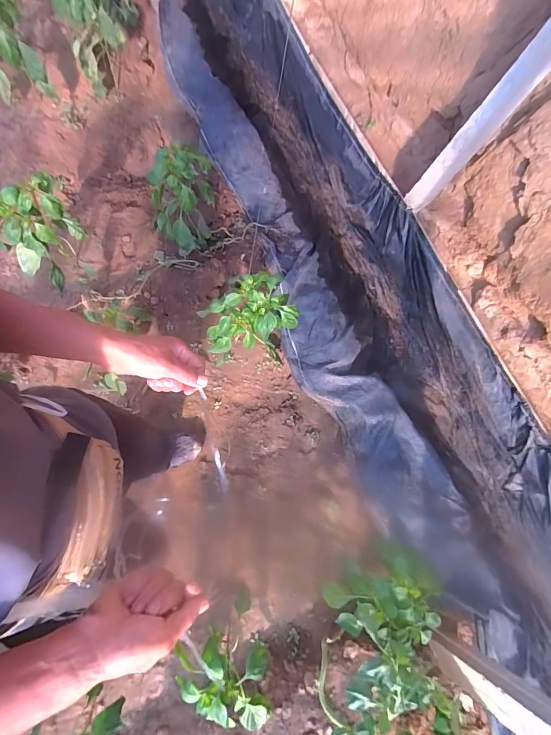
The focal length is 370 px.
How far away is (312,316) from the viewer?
61.18 inches

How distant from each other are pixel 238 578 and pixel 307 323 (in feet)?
3.373

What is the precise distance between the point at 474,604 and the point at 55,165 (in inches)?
97.78

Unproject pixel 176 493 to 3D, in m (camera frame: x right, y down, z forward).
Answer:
(-0.402, 0.512, 1.497)

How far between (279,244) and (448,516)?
50.17 inches

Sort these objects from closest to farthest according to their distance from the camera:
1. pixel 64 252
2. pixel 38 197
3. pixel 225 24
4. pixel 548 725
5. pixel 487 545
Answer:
pixel 548 725
pixel 38 197
pixel 487 545
pixel 64 252
pixel 225 24

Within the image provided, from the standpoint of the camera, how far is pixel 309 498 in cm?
156.6

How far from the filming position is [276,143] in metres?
2.029

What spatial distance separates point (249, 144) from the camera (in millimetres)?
1733

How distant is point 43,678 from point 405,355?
167.2 centimetres

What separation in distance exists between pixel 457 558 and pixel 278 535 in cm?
65.4

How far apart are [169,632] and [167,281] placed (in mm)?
1430

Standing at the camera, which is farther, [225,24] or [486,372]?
[225,24]

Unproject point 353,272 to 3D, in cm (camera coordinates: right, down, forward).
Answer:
(38.7, -47.4, 187.7)

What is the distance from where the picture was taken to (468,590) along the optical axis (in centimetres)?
128.2

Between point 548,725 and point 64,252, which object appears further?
point 64,252

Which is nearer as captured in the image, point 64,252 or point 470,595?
point 470,595

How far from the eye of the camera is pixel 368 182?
1.871m

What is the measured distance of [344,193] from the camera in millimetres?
1892

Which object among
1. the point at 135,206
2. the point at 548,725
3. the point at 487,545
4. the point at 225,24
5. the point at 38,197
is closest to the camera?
the point at 548,725

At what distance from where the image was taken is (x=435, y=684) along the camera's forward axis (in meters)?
1.018

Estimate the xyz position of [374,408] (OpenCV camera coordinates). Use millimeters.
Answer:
(378, 160, 1444)

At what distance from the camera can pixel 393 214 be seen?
1.838 m
